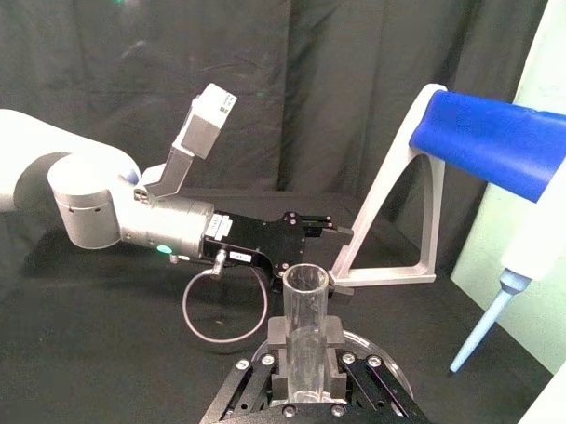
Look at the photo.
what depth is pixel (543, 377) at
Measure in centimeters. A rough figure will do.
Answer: approx. 41 centimetres
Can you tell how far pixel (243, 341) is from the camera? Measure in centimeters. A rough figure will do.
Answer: approx. 40 centimetres
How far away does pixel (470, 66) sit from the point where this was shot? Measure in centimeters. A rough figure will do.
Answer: approx. 77 centimetres
